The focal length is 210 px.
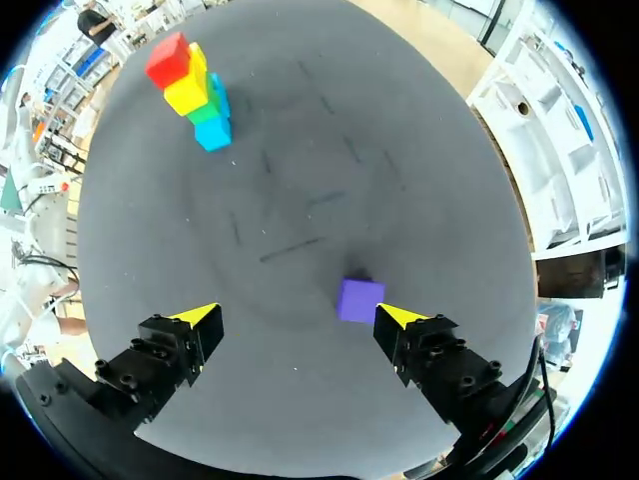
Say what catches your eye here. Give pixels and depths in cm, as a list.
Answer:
- purple cube (358, 299): 14.2 cm

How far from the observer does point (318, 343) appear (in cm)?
16.7

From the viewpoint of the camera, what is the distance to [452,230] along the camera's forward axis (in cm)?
17.2

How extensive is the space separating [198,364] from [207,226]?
145mm

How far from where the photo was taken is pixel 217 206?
193 millimetres

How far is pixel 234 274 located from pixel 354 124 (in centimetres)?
19.2

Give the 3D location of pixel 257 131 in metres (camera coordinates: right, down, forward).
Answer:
(-0.052, -0.109, 0.204)

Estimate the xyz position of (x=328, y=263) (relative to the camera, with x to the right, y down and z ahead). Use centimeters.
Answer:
(2.0, 2.6, 17.7)

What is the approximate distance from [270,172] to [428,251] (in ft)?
0.549

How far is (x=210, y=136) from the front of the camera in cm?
18.5

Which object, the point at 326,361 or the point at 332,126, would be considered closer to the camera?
the point at 326,361

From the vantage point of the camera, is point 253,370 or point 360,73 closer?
point 253,370

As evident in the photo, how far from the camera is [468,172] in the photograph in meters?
0.180

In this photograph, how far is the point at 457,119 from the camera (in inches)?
7.51

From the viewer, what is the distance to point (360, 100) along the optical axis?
7.98 inches

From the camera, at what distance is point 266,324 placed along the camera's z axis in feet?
0.566

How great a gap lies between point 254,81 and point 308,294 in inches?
10.44
